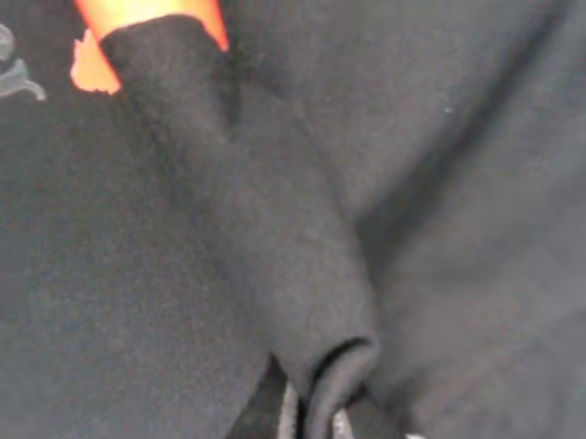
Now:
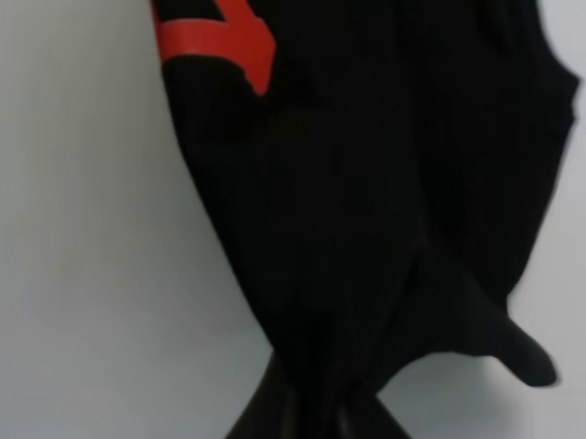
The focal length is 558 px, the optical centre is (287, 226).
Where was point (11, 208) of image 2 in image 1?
out of view
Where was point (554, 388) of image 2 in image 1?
out of view
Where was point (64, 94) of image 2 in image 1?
out of view
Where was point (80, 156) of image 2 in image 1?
out of view
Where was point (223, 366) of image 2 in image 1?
out of view
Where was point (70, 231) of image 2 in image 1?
out of view
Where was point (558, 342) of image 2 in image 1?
out of view
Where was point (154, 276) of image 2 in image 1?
out of view
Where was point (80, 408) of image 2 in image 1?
out of view
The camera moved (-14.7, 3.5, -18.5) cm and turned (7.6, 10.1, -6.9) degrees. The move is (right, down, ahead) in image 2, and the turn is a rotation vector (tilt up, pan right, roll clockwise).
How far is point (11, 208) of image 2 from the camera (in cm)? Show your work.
Same point in image 1: out of view, so can't triangulate
Estimated depth ≈ 27.0 cm
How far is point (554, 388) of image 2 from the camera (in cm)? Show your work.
Same point in image 1: out of view, so can't triangulate
Estimated depth ≈ 33.0 cm
